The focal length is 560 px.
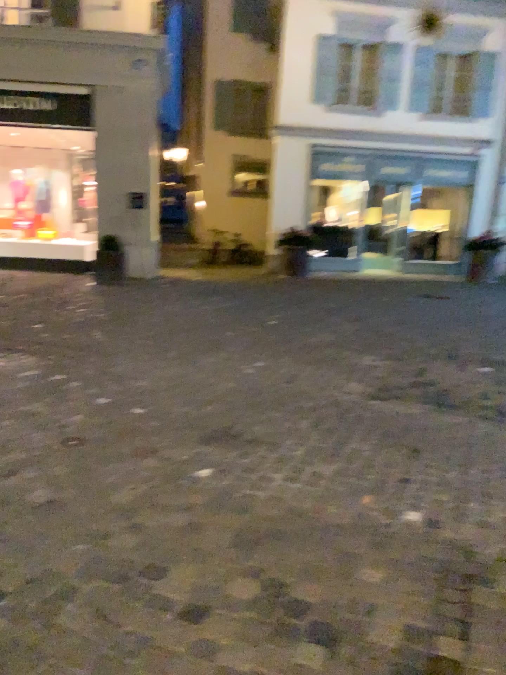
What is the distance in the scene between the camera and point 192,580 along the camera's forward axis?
6.65ft

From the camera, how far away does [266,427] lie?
3.48 metres

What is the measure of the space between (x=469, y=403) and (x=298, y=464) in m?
1.84

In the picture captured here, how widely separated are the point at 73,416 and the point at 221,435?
0.94 meters

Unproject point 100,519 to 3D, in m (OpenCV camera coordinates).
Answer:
(-0.64, 0.80, 2.37)

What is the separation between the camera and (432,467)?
3.04 metres

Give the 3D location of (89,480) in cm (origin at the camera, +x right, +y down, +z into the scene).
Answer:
(-78, 72, 270)

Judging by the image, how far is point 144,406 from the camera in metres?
3.72

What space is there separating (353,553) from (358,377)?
100 inches

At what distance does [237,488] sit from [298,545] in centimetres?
52

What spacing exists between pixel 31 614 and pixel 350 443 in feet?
6.51

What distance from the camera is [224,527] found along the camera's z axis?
7.73 ft

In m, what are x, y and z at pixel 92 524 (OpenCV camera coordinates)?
(-0.67, 0.81, 2.34)

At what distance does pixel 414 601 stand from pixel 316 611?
357 millimetres

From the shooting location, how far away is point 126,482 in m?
2.69

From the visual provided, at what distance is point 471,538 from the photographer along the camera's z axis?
2354 mm

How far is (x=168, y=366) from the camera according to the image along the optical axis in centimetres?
464

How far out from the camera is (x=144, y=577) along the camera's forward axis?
2.03 metres
